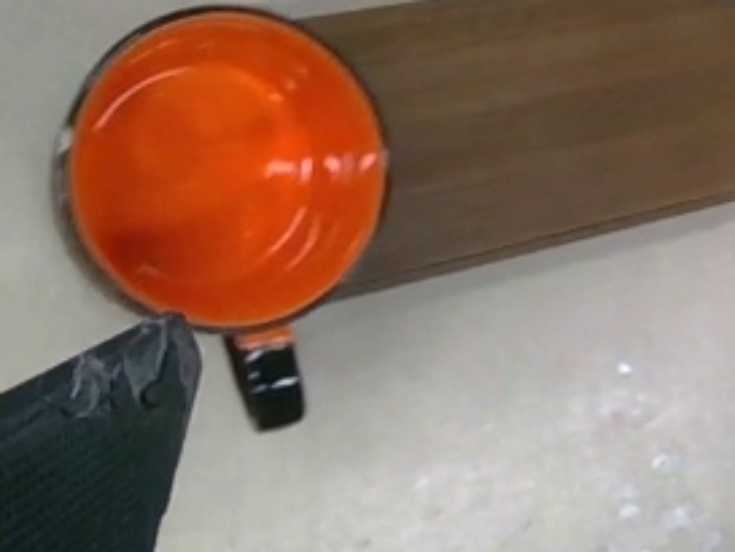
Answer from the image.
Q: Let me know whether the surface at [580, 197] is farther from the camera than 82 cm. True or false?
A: false
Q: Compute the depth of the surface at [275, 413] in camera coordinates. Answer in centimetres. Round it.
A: 35 cm
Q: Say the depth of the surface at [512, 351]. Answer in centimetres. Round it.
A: 47 cm
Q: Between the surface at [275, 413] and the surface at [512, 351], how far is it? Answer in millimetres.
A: 146 mm
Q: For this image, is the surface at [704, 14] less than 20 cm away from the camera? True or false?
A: false
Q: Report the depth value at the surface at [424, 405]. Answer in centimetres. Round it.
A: 46 cm
